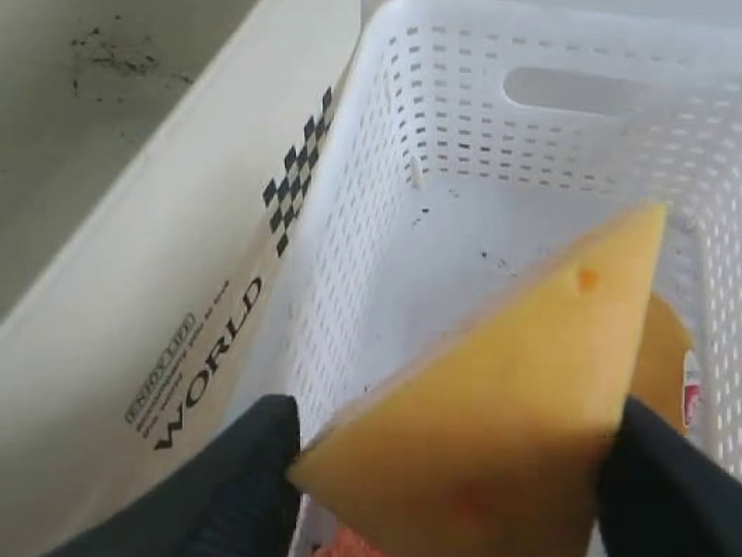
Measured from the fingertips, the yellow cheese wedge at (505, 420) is 2 centimeters away.
